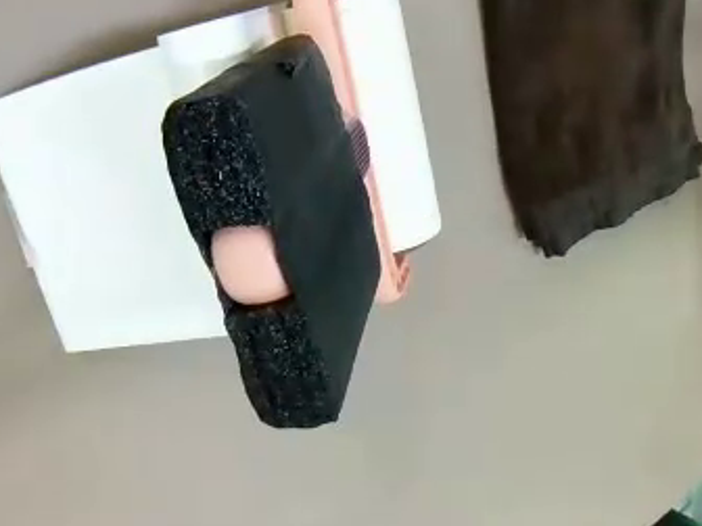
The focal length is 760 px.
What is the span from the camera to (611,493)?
19.94 inches

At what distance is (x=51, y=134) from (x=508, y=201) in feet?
0.785

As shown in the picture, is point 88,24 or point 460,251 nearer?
point 88,24

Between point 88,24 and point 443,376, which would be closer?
point 88,24

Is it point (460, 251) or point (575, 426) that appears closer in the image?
point (460, 251)

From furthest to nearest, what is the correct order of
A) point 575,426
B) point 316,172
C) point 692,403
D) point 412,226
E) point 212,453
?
1. point 692,403
2. point 575,426
3. point 212,453
4. point 412,226
5. point 316,172

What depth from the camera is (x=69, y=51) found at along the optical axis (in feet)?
0.880

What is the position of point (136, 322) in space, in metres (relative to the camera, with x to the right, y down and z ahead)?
(-0.079, 0.021, 0.271)

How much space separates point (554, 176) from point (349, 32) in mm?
175

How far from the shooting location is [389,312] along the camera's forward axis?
370 mm

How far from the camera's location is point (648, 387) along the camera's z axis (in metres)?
0.502

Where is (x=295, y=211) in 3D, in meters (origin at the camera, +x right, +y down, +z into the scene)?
(-0.013, -0.012, 0.173)

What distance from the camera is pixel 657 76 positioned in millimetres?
432

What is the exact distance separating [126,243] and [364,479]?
0.631ft

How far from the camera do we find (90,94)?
24.0 cm

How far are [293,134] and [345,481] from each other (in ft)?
0.796

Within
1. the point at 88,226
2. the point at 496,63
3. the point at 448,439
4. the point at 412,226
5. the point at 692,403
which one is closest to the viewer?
the point at 88,226

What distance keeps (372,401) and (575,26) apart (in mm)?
229

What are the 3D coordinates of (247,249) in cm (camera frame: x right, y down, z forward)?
(-2.2, -0.3, 16.2)

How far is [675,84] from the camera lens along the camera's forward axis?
1.459 feet

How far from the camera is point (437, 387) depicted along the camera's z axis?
39.7cm

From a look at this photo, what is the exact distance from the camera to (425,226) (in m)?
0.303

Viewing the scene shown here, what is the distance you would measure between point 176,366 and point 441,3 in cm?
20.9
